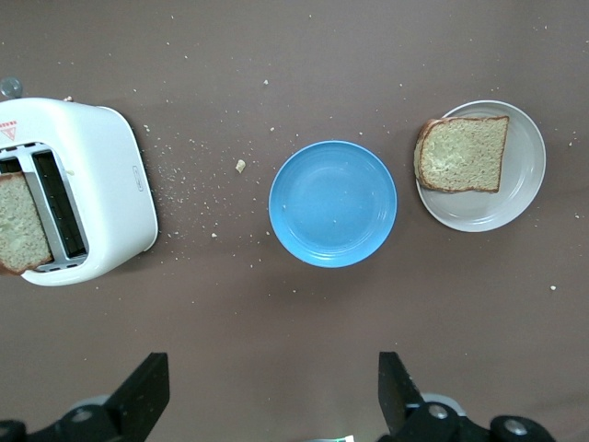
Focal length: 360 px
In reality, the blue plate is 19.6 cm wide.
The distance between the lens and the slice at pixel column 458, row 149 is 51.9 cm.
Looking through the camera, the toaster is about 40.3 cm away.
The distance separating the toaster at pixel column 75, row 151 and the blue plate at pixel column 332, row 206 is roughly 35.5 cm.
